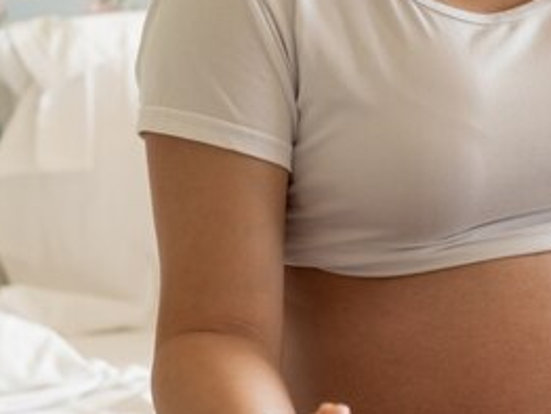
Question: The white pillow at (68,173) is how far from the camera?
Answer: 3105 millimetres

